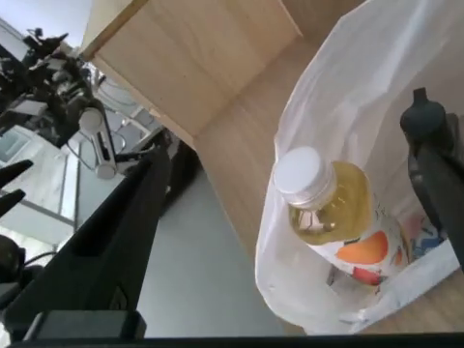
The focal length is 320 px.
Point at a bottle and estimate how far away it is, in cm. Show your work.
Position in the image: (342, 222)
Opposite edges: (303, 239), (371, 193)
Span in pixels = sqrt((371 - 303)**2 + (239 - 193)**2) = 82 px
Physical span ~ 6.4 cm
Depth = focal length * physical span / span in pixels = 320 * 6.4 / 82 = 25.0 cm
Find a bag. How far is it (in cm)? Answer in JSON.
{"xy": [398, 48], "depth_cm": 24.3}
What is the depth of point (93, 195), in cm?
236.2
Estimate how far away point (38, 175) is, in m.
3.15
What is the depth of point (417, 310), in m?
0.28
